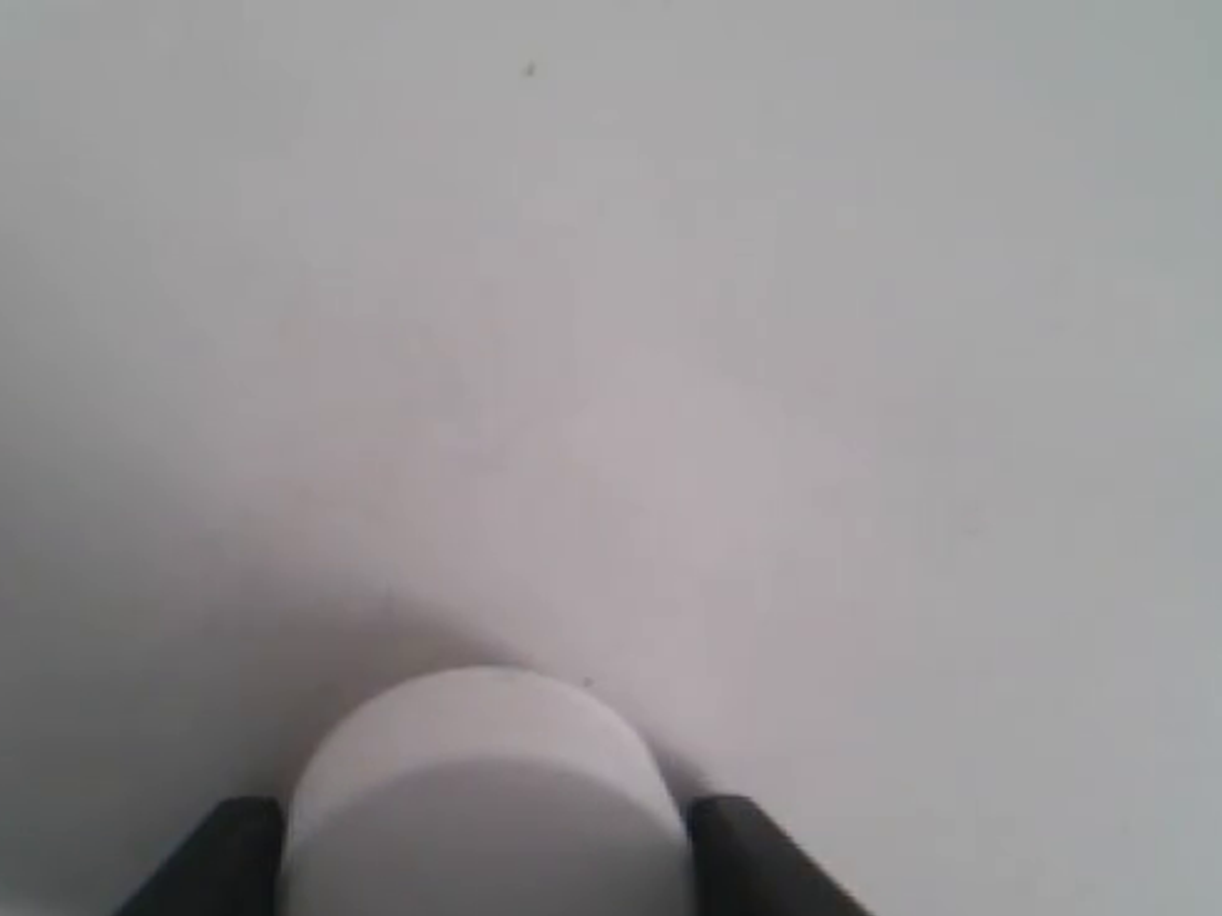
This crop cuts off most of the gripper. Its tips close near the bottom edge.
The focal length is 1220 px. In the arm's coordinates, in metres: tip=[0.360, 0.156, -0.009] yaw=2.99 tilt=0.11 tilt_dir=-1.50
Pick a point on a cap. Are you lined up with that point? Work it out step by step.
Cap: pixel (481, 884)
Spot straight below the gripper: (490, 895)
Gap right in the picture: about -0.001 m
Gap up in the picture: about 0.011 m
Picture right, in the arm's axes = (cos(yaw), sin(yaw)) = (cos(2.99), sin(2.99)) = (-0.989, 0.151)
Picture up, in the arm's axes = (-sin(yaw), cos(yaw)) = (-0.151, -0.989)
Move = gap right * picture right + gap up * picture up = -0.001 * (-0.989, 0.151) + 0.011 * (-0.151, -0.989) = (-0.001, -0.011) m
Goal = tip + move = (0.360, 0.156) + (-0.001, -0.011) = (0.359, 0.145) m
Distance to move = sqrt((-0.001)^2 + (-0.011)^2) = 0.011 m
Lined up (within 0.02 m)? 0.011 < 0.02, so yes
